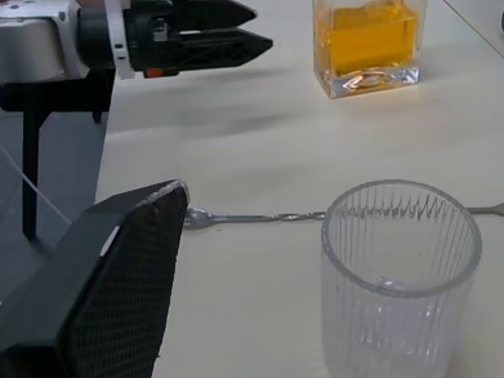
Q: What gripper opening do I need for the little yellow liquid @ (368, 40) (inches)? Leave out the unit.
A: 3
